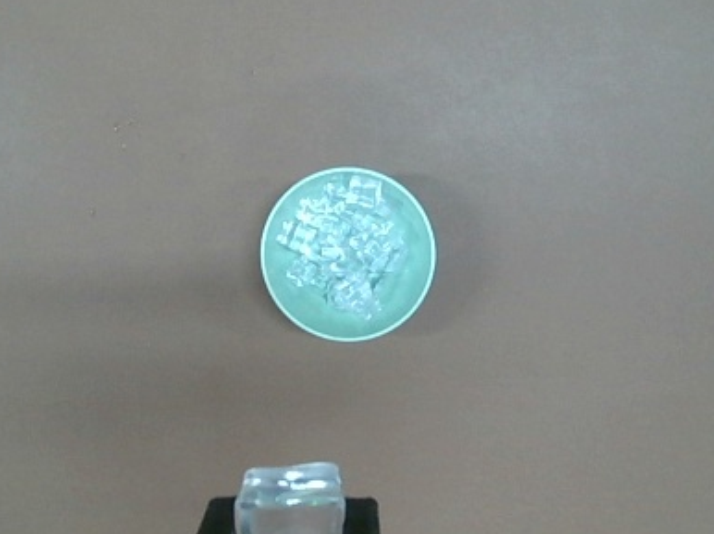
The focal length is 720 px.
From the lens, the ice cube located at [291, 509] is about 0.15 m away.
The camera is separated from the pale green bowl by 0.57 m.
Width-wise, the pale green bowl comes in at 0.13 m.
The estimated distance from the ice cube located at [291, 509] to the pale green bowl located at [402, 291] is 0.43 m.
